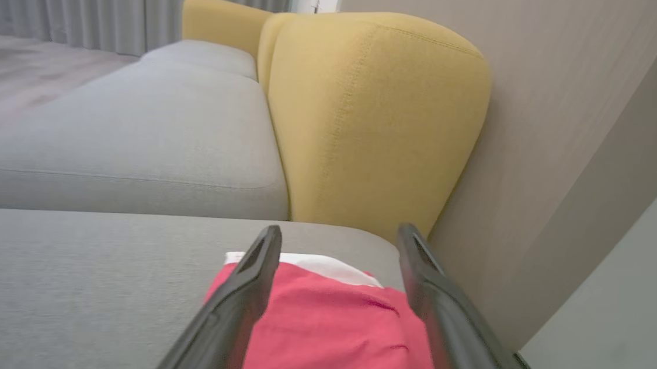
The camera sees the garment near <328, 338> at a depth of 20.3 centimetres.
The distance of the garment near <328, 338> from the beige wall near <574, 123> is about 46.1 centimetres.
The camera sees the beige wall near <574, 123> at a depth of 41.0 centimetres.
The estimated distance from the spot at <242, 203> to the spot at <378, 136> is 28.7 centimetres.
The distance from the camera to the spot at <242, 203> is 56.3 centimetres.
